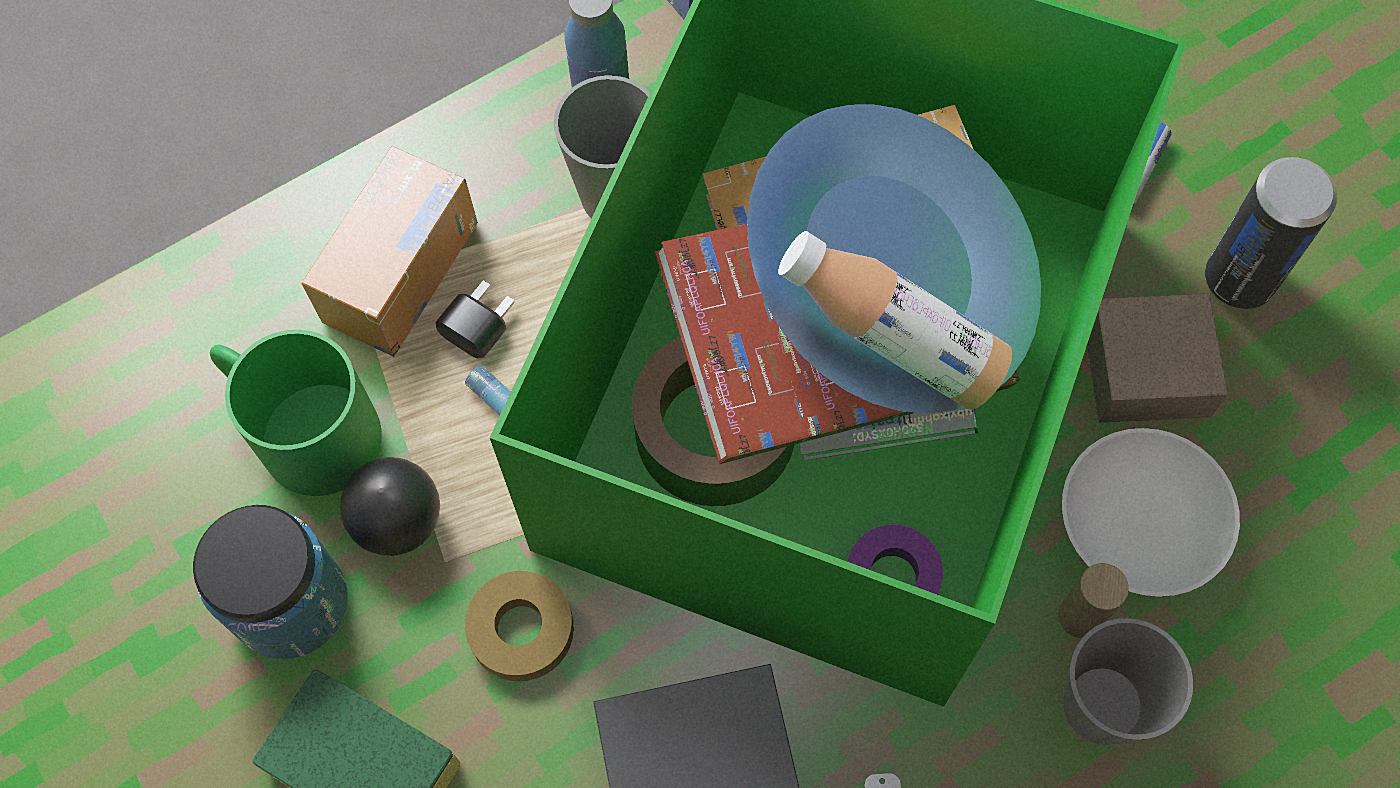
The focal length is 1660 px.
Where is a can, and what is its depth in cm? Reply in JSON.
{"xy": [1270, 232], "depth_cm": 110.5}
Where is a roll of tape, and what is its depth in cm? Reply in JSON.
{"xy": [508, 598], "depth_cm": 111.2}
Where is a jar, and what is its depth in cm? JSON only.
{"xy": [270, 581], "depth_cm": 103.1}
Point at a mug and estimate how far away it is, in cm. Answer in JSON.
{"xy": [299, 407], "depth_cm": 118.3}
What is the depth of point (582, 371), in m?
1.092
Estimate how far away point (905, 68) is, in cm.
116.9
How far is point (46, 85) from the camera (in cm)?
225.0
